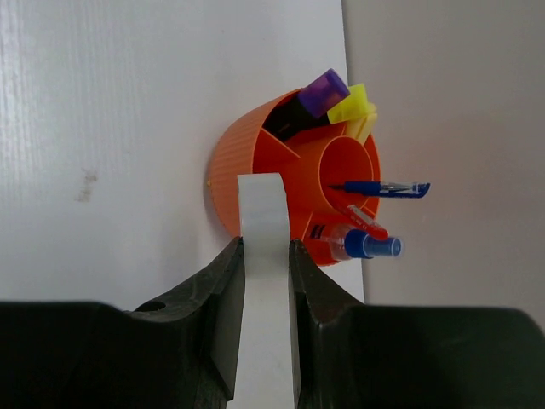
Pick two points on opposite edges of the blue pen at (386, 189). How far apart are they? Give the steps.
Physical span ≈ 7.4 cm
Edges: (331, 188), (427, 191)
Span in the image = √((427 − 331)² + (191 − 188)²) = 96 px
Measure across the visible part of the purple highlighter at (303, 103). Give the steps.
Physical span ≈ 2.8 cm
Edges: (296, 94), (316, 122)
Span in the image = √((316 − 296)² + (122 − 94)²) = 34 px
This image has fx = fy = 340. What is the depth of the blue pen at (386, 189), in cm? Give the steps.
Depth = focal length × physical span ÷ span in the image = 340 × 7.4 ÷ 96 = 26.2 cm
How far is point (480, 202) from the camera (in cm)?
32.1
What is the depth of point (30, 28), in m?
0.239
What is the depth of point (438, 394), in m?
0.029
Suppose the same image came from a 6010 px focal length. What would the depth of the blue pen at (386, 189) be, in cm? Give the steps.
Depth = focal length × physical span ÷ span in the image = 6010 × 7.4 ÷ 96 = 463.3 cm
